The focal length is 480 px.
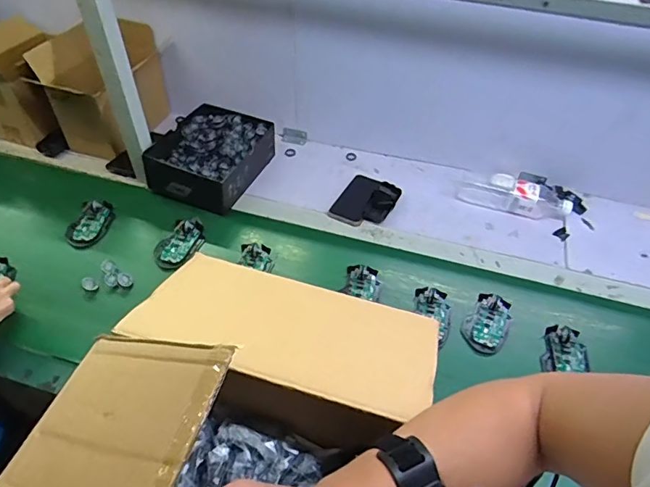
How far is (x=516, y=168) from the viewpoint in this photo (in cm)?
107.7

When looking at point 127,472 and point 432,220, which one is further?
point 432,220

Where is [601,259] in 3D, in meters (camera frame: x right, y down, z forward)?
(0.529, 0.030, 0.911)

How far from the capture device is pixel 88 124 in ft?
3.36

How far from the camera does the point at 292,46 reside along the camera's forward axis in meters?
1.07

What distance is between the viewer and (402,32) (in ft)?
3.07

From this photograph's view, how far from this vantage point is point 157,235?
0.93 meters

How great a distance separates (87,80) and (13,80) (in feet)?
0.48

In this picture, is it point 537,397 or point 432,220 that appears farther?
point 432,220

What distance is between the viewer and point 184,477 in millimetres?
501

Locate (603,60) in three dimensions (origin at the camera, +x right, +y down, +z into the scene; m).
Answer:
(0.485, -0.319, 0.827)

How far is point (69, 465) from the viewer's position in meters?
0.40

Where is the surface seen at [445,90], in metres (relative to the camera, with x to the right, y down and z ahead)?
(0.256, -0.327, 1.018)

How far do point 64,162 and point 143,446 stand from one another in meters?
0.89

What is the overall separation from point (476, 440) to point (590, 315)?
0.55 meters

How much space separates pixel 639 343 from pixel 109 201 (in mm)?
1017

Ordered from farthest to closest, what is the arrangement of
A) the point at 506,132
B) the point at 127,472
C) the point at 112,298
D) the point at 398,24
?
the point at 506,132, the point at 398,24, the point at 112,298, the point at 127,472

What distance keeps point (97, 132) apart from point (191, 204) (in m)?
0.28

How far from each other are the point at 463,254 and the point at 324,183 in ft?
1.10

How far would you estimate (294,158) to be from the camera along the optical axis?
3.663 feet

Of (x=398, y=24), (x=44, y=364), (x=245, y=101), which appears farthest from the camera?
(x=245, y=101)

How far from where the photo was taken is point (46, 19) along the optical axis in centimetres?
121.9
